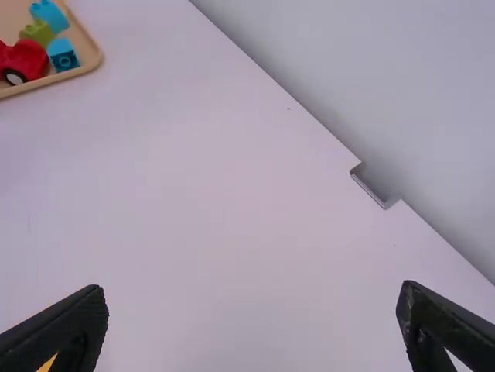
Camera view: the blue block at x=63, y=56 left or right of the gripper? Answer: Left
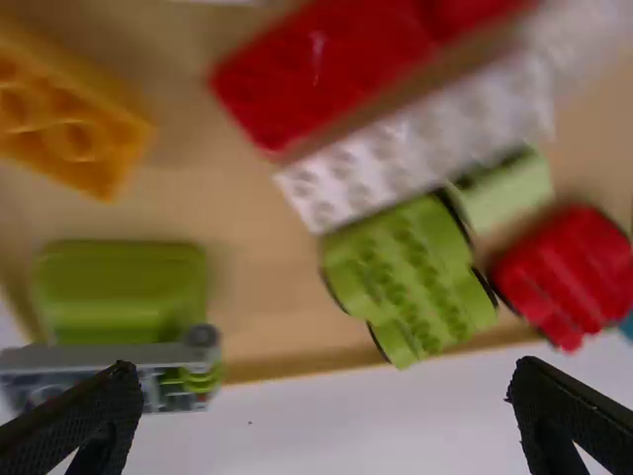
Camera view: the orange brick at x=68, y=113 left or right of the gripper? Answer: Left
